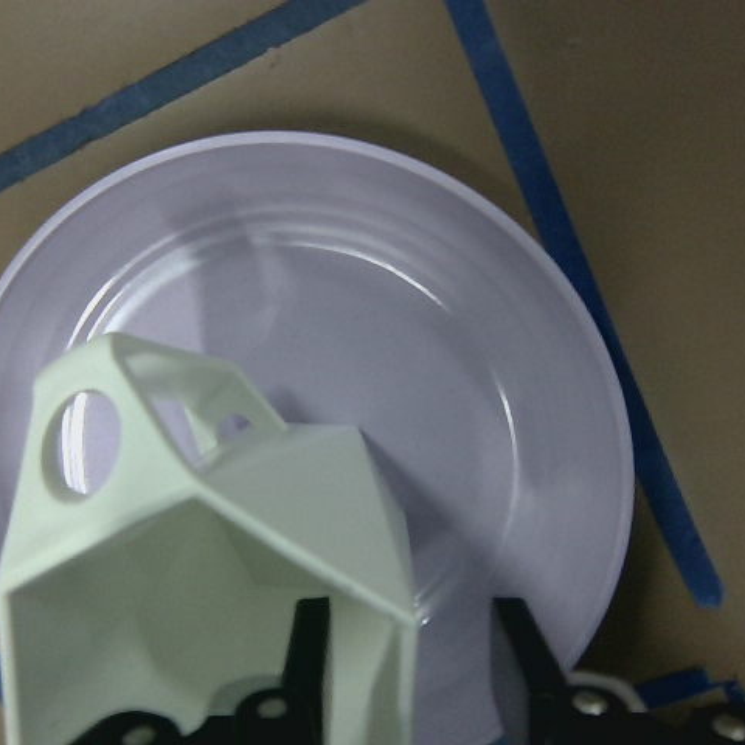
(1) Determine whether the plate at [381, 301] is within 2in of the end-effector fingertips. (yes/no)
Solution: no
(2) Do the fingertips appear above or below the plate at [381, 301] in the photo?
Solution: below
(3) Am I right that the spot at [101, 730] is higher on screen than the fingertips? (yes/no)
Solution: no
